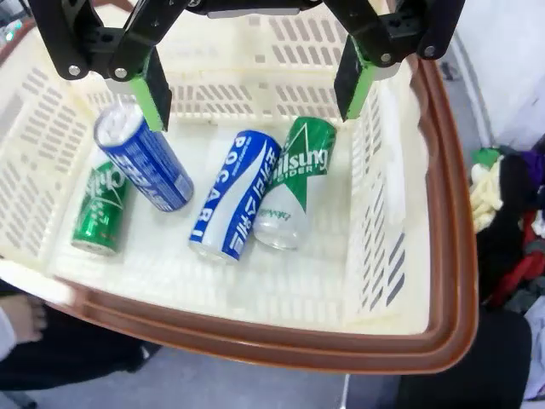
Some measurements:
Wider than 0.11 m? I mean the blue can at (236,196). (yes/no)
No
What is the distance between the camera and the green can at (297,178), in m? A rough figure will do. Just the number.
0.30
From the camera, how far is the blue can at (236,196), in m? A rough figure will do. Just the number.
0.27
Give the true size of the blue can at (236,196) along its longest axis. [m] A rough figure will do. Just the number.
0.13
